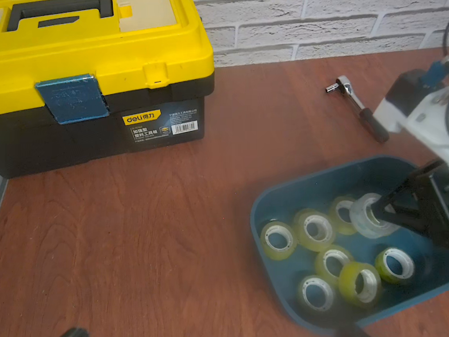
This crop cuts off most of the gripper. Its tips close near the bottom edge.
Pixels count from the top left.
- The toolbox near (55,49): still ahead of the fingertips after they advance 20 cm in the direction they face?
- yes
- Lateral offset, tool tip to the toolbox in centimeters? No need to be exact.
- left: 18 cm
